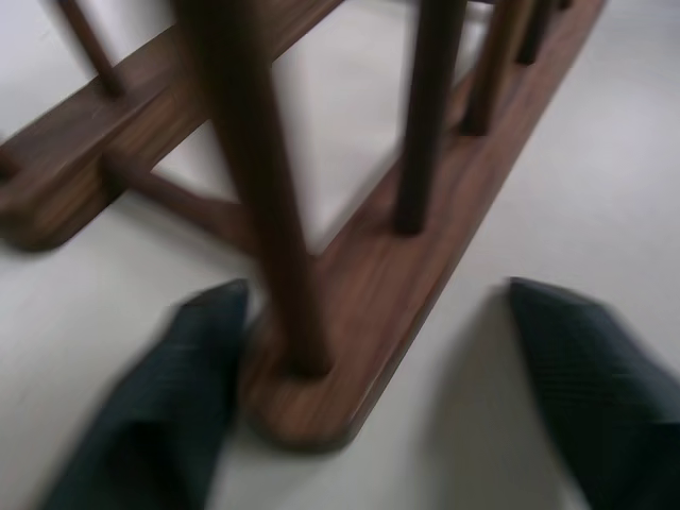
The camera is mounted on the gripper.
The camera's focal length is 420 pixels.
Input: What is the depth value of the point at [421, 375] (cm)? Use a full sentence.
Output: The distance from the camera to the point at [421, 375] is 9.3 cm.
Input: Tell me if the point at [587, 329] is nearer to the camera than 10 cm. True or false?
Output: True
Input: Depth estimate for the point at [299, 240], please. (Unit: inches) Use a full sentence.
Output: In camera coordinates, the point at [299, 240] has a depth of 2.2 in.
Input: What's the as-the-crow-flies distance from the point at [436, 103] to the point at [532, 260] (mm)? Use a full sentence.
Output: The point at [436, 103] and the point at [532, 260] are 56 mm apart.
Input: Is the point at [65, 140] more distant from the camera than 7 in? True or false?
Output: False
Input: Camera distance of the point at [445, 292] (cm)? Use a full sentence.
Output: The camera sees the point at [445, 292] at a depth of 10.5 cm.
